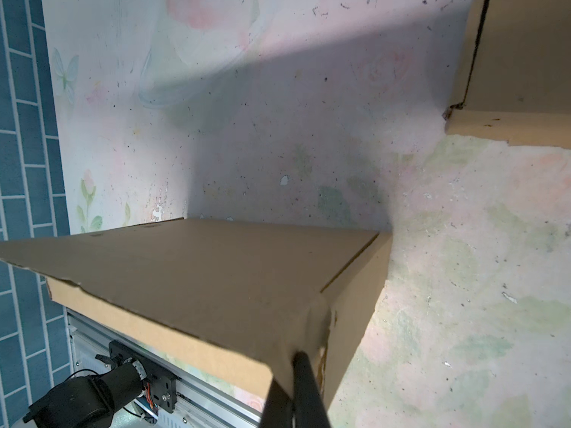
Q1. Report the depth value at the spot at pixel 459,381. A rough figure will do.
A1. Looks like 23 cm.

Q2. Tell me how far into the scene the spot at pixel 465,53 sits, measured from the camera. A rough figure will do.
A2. 16 cm from the camera.

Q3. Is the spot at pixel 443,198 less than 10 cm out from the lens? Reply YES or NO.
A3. NO.

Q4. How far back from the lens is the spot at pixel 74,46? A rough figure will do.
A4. I'd say 50 cm.

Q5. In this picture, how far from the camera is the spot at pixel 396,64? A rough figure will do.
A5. It's about 23 cm away.

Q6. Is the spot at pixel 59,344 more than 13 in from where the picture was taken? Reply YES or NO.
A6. YES.

